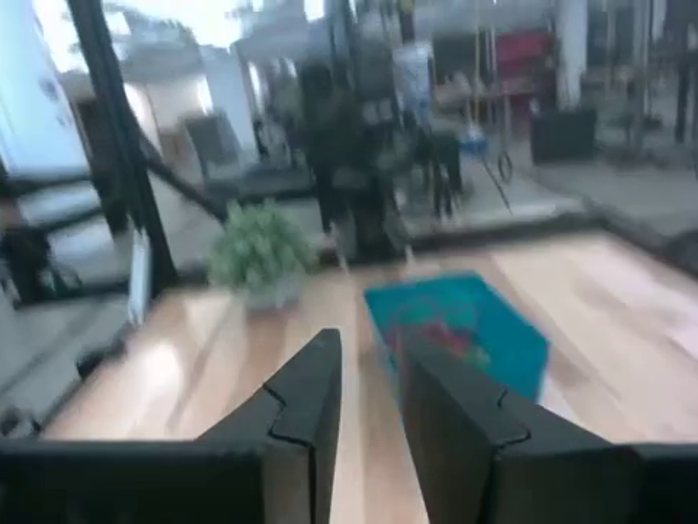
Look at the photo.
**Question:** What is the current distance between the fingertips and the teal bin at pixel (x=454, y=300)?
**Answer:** Approximately 432 mm.

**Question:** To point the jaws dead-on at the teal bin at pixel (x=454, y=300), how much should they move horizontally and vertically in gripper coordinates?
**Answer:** Right 130 mm, down 163 mm.

